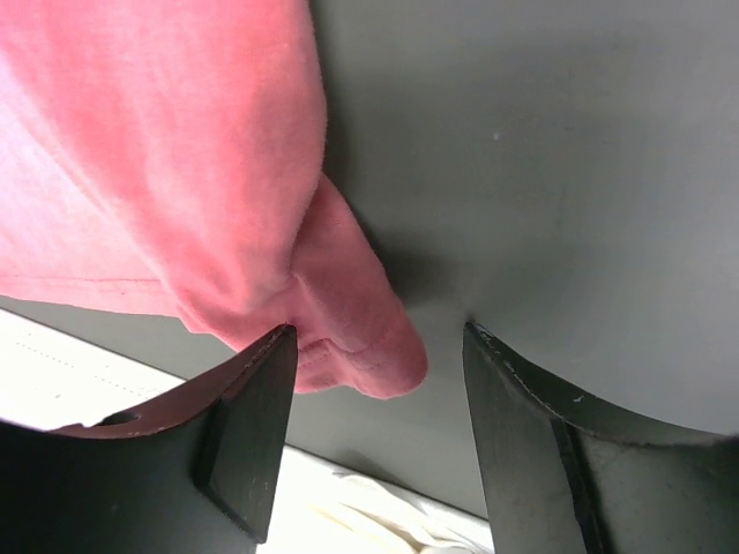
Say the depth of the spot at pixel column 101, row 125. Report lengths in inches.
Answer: Approximately 4.6 in.
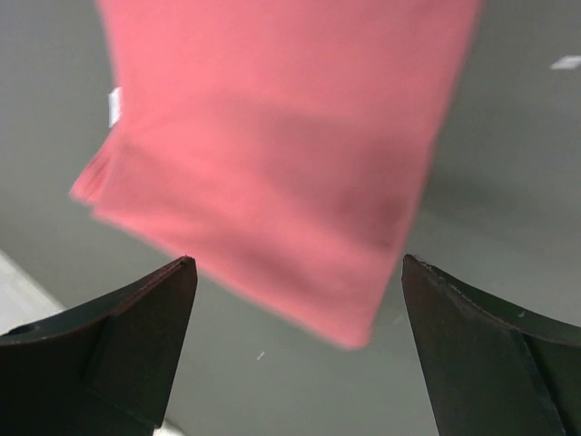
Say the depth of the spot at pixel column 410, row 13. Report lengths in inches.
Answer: Approximately 5.7 in.
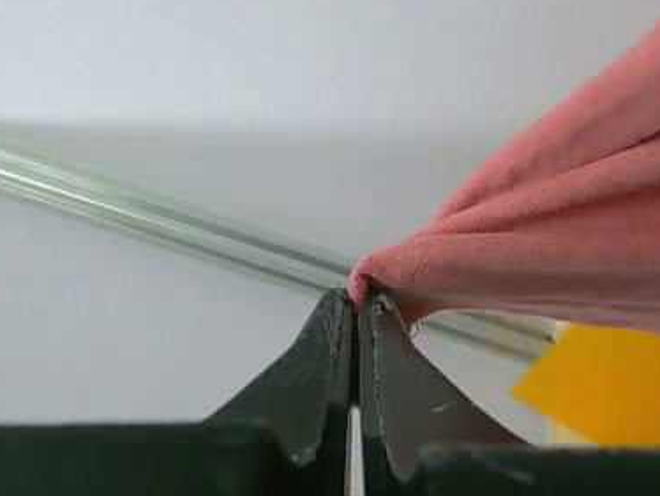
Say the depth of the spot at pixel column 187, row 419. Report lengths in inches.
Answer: Approximately 20.5 in.
